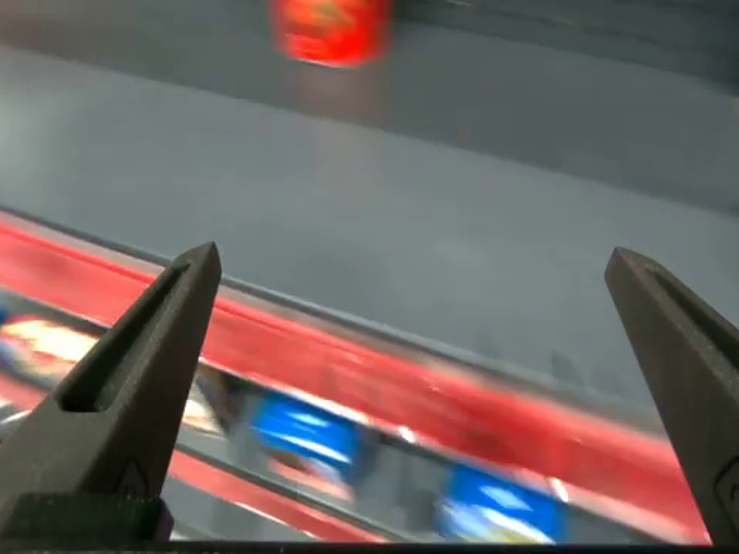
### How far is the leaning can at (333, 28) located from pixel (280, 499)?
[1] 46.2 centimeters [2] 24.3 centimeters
[1]

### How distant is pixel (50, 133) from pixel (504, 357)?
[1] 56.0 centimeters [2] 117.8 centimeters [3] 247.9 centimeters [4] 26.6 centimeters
[4]

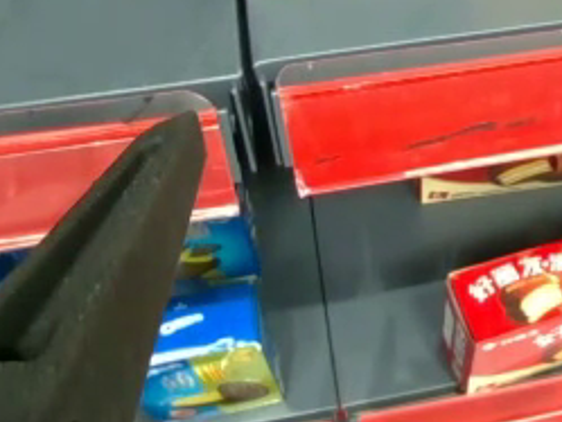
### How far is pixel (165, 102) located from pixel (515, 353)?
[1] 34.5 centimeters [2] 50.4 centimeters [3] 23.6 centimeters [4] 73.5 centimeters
[1]

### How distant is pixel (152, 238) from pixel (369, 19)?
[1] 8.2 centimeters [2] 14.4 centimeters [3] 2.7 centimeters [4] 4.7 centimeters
[2]

